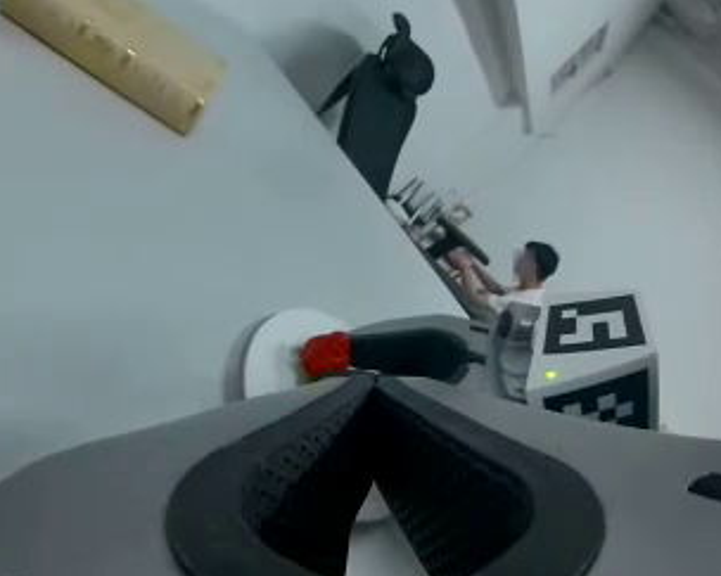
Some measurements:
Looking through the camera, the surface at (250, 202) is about 32.6 cm away.
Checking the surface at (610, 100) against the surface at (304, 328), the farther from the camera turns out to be the surface at (610, 100).
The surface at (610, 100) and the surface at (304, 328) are 311.9 cm apart.
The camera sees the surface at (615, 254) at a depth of 239.7 cm.
